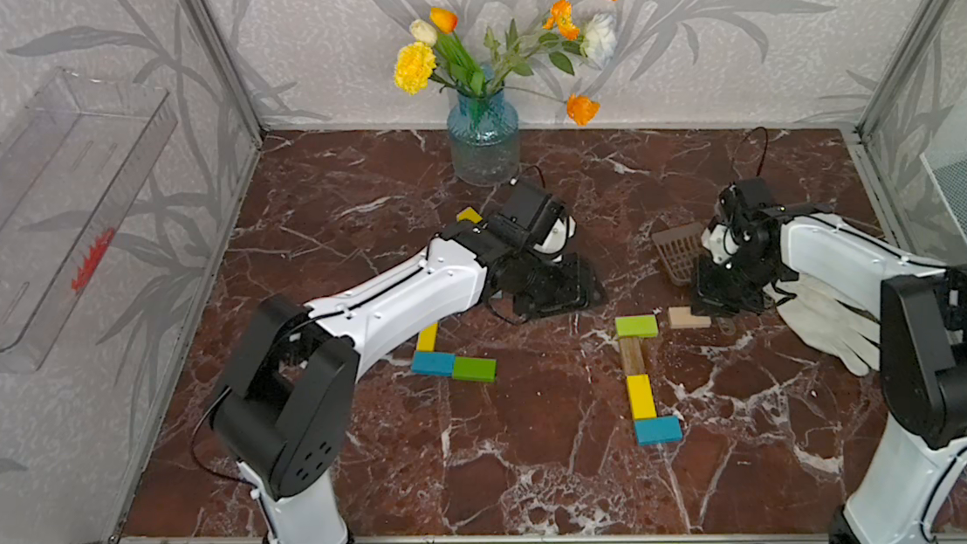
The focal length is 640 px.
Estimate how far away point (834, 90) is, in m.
1.217
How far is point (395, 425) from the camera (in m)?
0.879
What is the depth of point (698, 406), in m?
0.894
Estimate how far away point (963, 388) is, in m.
0.503
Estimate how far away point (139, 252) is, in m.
0.927
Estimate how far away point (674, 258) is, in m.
1.051
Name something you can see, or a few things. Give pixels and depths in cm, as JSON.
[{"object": "teal block", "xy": [647, 430], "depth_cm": 86.9}, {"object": "yellow block", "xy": [639, 387], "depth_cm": 90.0}, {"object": "green block", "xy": [464, 369], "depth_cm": 92.0}, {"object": "artificial flower bouquet", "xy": [431, 56], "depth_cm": 92.2}, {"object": "blue glass vase", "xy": [483, 129], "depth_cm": 107.0}]
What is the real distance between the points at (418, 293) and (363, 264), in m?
0.518
